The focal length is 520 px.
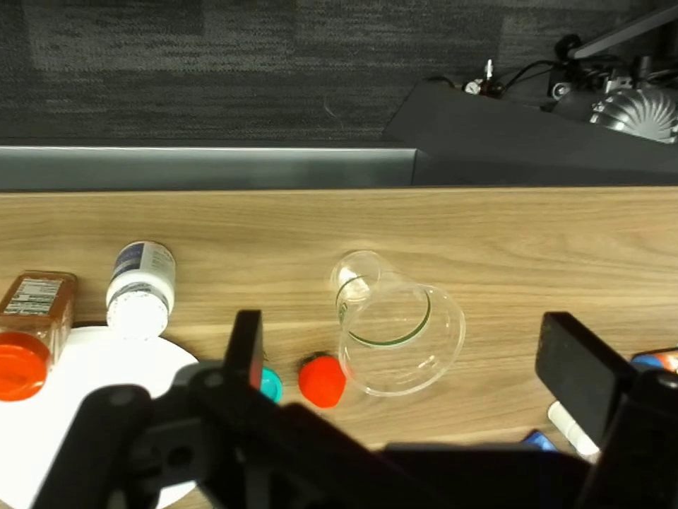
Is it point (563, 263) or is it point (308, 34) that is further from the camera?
point (308, 34)

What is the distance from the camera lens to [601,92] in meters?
1.112

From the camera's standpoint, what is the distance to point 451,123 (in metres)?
1.278

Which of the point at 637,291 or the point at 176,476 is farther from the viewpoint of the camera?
the point at 637,291

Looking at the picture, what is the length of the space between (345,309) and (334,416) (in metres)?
0.131

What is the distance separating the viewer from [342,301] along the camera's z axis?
468mm

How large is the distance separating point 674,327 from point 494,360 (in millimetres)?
218

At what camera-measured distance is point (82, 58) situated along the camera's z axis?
4.152 feet

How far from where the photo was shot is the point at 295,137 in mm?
1487

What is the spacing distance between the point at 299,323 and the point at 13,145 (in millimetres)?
1018

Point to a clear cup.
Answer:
[400, 340]

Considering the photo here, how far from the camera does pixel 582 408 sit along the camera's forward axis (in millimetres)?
139

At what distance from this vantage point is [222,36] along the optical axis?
133.1 centimetres

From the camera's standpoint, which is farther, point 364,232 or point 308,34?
point 308,34

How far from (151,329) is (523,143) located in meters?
0.874

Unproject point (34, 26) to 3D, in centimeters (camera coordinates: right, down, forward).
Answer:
(-73.7, -55.1, 121.0)

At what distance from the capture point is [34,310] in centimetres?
33.8

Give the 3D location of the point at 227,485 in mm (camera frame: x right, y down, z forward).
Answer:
(-24, 49, 109)
